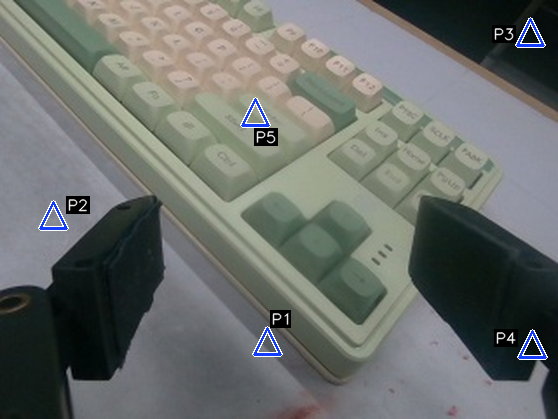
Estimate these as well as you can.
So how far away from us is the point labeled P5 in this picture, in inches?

about 6.7 in

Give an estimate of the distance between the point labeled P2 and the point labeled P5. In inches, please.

about 3.7 in

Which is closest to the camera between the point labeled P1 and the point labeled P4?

the point labeled P4

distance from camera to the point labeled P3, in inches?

about 53.5 in

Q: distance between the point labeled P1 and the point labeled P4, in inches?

about 3.4 in

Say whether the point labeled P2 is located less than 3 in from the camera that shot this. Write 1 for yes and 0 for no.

0

